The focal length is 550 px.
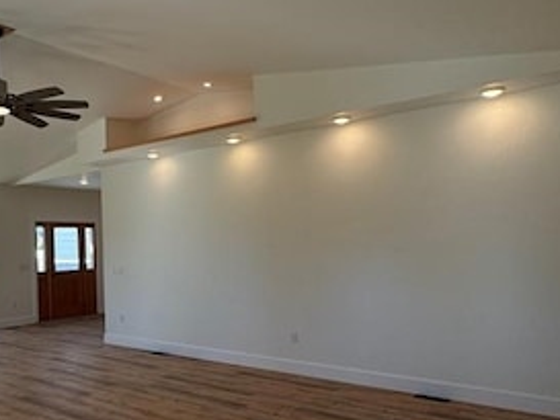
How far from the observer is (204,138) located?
21.2ft

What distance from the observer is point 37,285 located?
10.1 meters

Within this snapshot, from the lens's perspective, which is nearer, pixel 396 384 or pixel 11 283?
pixel 396 384

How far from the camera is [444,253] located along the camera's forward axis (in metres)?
5.48

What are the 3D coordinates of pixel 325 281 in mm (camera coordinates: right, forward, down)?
(418, 6055, 789)

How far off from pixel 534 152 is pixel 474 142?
45 cm

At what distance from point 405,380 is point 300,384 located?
3.24 feet

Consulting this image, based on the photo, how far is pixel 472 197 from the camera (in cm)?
539

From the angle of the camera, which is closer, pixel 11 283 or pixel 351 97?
pixel 351 97

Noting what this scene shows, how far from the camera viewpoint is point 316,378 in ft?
19.6

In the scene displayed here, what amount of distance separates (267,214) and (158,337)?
7.96ft

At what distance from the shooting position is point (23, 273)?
9.76 meters

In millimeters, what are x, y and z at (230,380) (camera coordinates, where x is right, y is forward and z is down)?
(-547, 5817, 1849)

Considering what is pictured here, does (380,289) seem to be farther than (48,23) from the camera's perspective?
Yes

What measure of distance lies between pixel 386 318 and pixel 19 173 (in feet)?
21.4

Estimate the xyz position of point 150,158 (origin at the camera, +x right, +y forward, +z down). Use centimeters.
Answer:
(-178, 739, -68)

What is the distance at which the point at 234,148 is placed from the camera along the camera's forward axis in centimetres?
673

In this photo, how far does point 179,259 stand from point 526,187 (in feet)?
12.7

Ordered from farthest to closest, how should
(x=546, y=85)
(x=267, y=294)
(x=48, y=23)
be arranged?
(x=267, y=294)
(x=546, y=85)
(x=48, y=23)

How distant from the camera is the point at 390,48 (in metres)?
4.75

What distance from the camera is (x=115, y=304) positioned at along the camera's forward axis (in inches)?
307

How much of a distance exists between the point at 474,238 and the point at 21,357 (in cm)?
554

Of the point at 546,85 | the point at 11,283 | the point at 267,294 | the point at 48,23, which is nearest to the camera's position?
the point at 48,23
